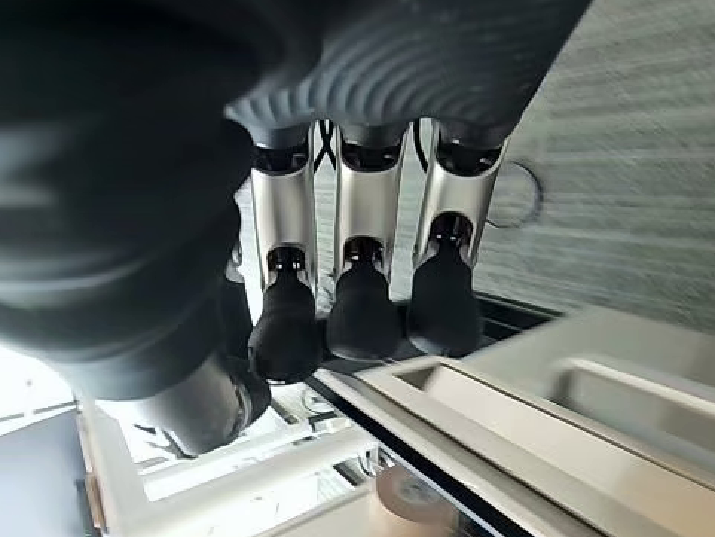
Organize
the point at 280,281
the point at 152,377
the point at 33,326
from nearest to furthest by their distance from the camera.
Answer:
the point at 33,326
the point at 152,377
the point at 280,281

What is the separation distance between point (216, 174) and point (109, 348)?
0.097ft

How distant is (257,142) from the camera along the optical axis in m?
0.115

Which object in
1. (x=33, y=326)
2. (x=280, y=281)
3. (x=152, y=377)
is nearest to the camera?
(x=33, y=326)

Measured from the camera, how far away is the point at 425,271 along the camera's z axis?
13.0 centimetres

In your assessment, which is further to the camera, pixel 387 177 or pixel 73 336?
pixel 387 177

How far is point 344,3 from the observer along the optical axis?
0.217ft

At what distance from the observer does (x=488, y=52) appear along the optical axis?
0.083m

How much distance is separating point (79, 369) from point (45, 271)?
0.078 ft

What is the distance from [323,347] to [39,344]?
6.5cm

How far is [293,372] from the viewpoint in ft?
0.347

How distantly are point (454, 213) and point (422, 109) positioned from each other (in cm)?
5.2

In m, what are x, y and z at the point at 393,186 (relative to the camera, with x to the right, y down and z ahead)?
(0.010, -0.023, 0.140)

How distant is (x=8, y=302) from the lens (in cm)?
5.7

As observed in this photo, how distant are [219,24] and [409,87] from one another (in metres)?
0.041

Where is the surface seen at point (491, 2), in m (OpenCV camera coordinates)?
(0.019, -0.038, 0.076)

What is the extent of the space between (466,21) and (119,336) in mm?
70

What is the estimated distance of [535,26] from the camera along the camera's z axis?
0.080 m

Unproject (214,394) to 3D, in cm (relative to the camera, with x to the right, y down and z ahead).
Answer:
(-3.1, 2.8, 9.8)

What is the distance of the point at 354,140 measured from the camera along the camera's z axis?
0.395 ft

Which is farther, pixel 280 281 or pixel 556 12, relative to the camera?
pixel 280 281

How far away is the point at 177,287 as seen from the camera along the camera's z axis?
2.60 inches
